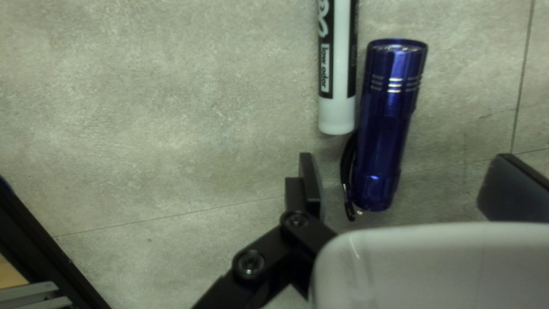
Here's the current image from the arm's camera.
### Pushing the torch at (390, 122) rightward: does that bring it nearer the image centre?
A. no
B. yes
A.

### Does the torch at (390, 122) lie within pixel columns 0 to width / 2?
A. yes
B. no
B.

